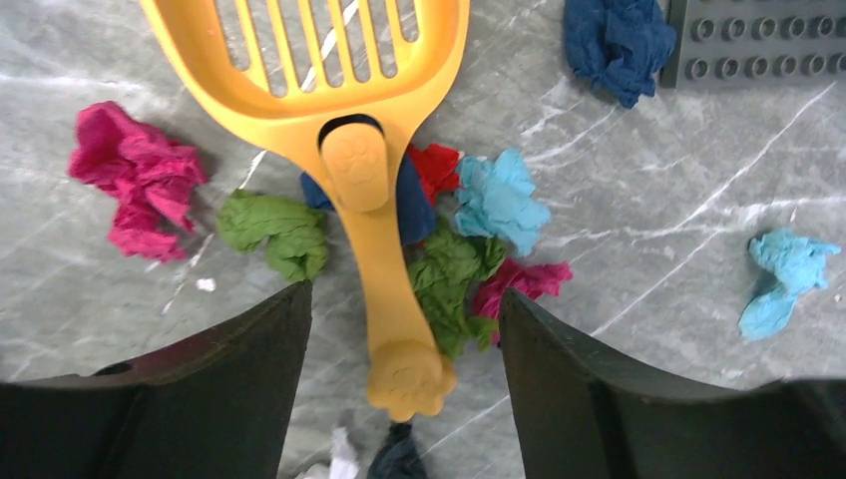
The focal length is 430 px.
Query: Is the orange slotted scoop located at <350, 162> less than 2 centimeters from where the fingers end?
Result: No.
